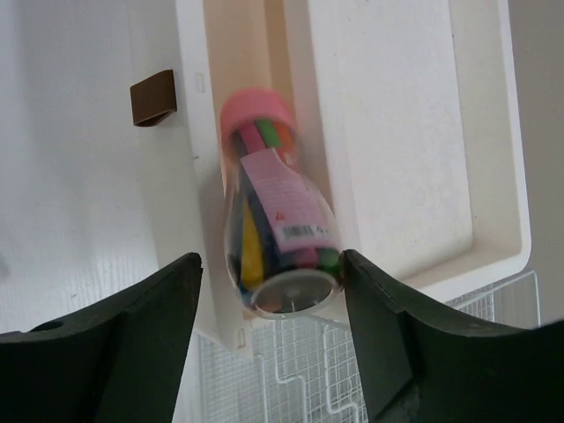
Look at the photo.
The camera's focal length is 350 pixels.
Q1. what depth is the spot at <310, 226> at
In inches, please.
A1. 5.0 inches.

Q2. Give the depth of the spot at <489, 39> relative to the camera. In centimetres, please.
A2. 27.6 centimetres.

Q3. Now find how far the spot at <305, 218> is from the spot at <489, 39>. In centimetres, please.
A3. 25.8 centimetres.

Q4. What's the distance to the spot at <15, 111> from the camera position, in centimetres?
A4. 30.2 centimetres.

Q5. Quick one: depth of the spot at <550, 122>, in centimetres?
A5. 38.8 centimetres.

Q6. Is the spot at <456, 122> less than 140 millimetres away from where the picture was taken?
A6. No.

